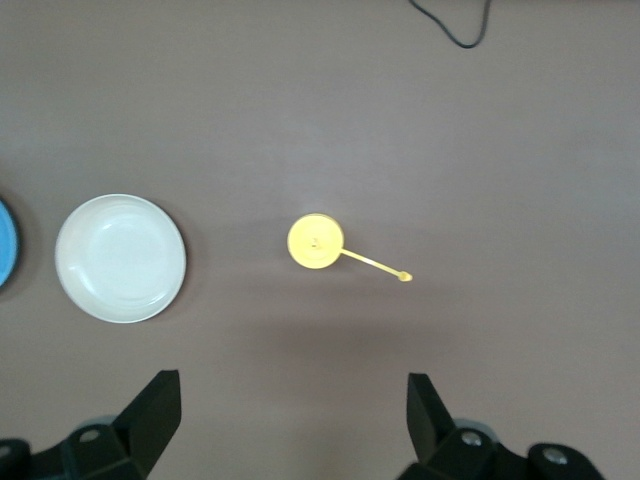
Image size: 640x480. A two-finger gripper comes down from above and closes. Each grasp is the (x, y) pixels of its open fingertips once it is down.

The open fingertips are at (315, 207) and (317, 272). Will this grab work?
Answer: Yes

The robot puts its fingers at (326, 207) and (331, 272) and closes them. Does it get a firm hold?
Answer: Yes

